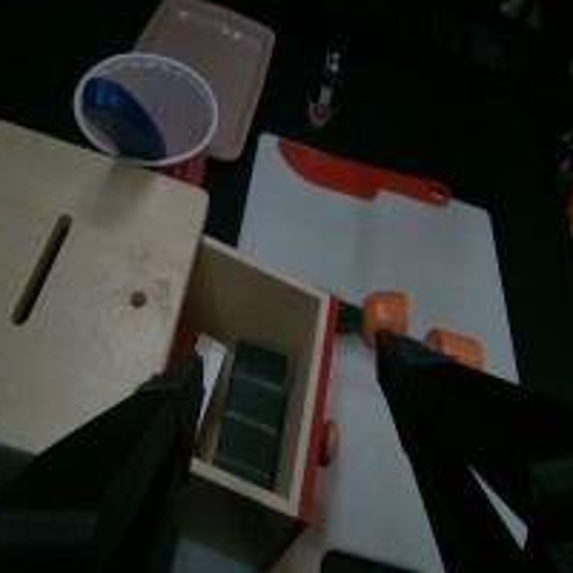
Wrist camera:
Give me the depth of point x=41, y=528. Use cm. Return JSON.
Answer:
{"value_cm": 6.9}
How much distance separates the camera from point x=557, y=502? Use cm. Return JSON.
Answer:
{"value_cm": 7.1}
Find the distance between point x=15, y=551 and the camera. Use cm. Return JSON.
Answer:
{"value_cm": 6.8}
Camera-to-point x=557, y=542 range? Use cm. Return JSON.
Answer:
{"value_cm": 7.2}
